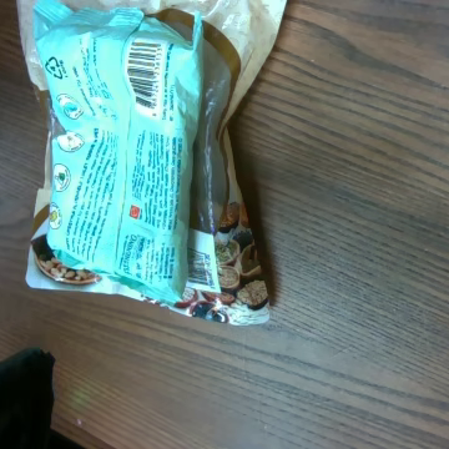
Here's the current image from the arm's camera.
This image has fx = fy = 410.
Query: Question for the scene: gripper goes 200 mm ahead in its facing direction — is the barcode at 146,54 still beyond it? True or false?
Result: False.
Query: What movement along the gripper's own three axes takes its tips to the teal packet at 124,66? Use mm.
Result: Move the gripper 55 mm to the left, 61 mm up and 93 mm forward.
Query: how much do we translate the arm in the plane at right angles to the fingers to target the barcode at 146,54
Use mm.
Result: Move 45 mm to the left and 66 mm up.
